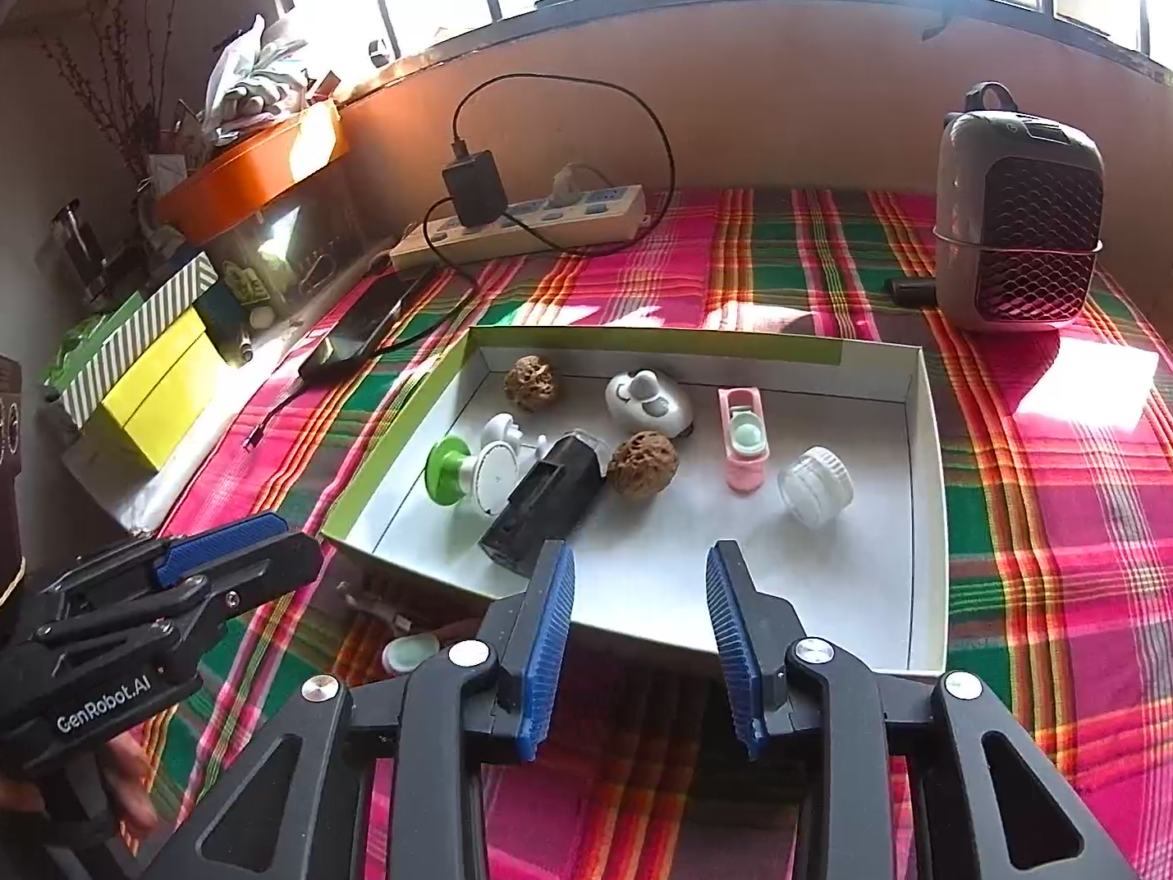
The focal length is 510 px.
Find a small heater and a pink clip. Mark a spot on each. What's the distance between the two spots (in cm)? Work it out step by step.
Small heater: at (1019, 194), depth ≈ 18.2 cm
Pink clip: at (741, 402), depth ≈ 22.2 cm
Gap in the image plane ≈ 18.4 cm
Depth gap = 22.2 - 18.2 = 4.0 cm
Distance = √(gap in the image plane² + depth gap²) = √(18.4² + 4.0²) = 18.8 cm
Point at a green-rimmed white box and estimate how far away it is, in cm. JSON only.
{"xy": [864, 580], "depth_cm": 17.0}
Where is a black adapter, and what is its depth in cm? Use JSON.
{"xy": [476, 191], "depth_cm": 41.4}
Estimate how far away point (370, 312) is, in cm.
38.7
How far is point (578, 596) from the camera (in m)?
0.189
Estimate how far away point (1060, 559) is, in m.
0.150
